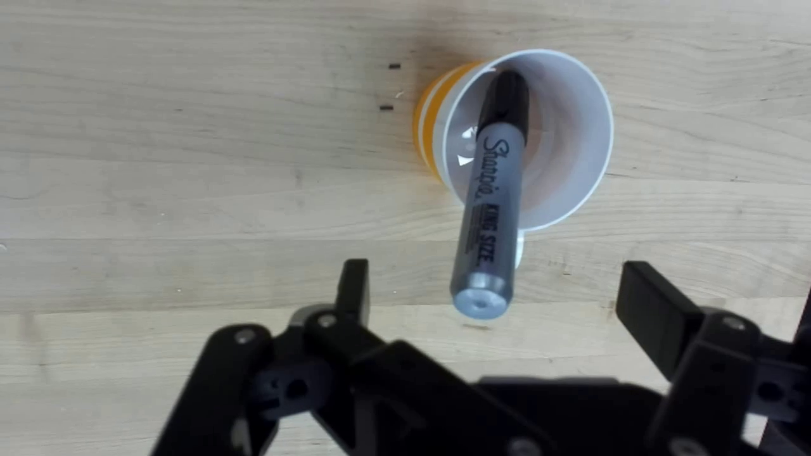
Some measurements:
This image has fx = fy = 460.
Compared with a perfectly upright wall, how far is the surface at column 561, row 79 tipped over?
around 7 deg

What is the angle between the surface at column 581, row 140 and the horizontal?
around 82 deg

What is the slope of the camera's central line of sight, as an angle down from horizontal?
around 71 deg

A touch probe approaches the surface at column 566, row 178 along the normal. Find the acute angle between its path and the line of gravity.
around 77 deg

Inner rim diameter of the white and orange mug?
around 2.6 inches

